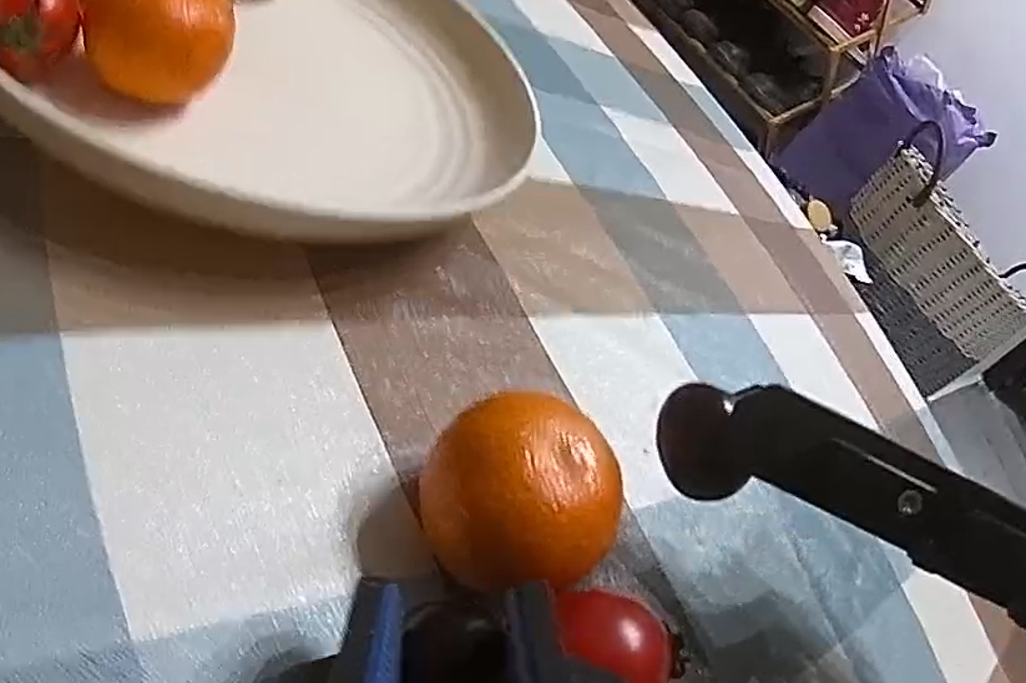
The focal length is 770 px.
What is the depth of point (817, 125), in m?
1.367
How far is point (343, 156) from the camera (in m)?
0.218
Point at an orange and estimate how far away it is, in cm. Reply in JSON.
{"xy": [522, 480], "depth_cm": 13.9}
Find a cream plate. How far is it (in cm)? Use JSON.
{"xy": [363, 109], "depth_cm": 23.9}
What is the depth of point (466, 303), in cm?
21.4
